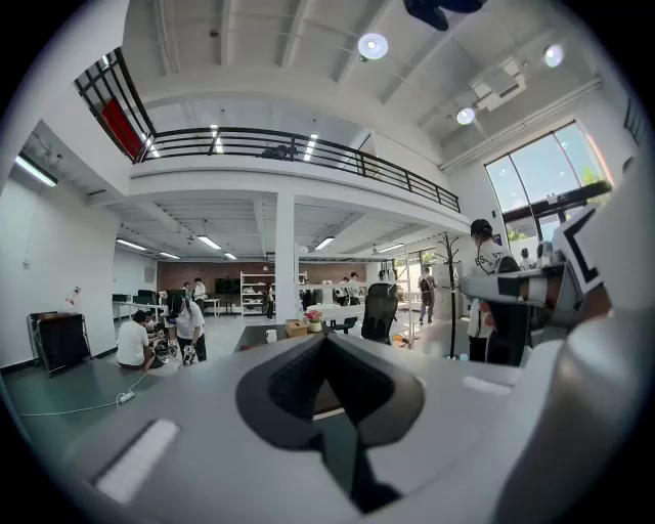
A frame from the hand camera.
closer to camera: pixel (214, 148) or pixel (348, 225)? Going with pixel (214, 148).
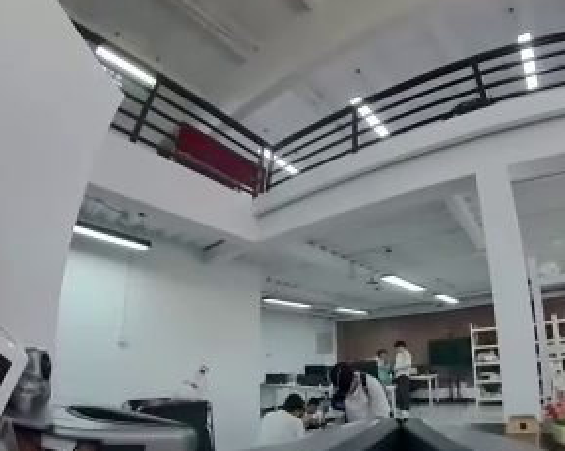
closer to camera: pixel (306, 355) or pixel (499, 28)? Going with pixel (499, 28).
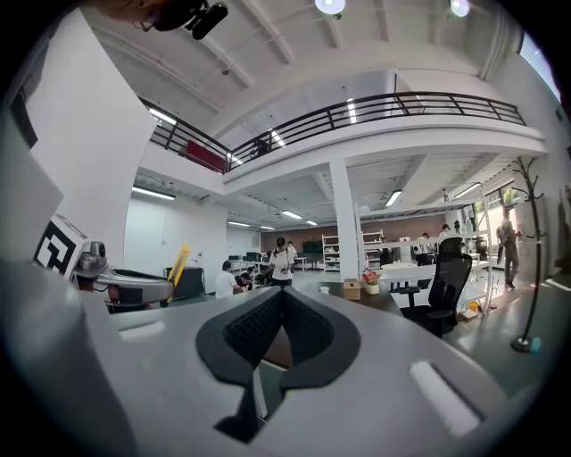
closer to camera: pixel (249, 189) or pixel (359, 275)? Going with pixel (359, 275).
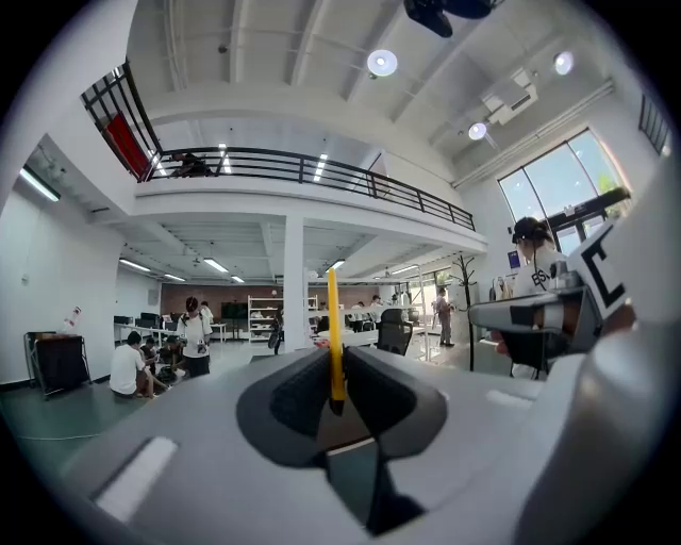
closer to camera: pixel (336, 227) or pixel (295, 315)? Going with pixel (295, 315).
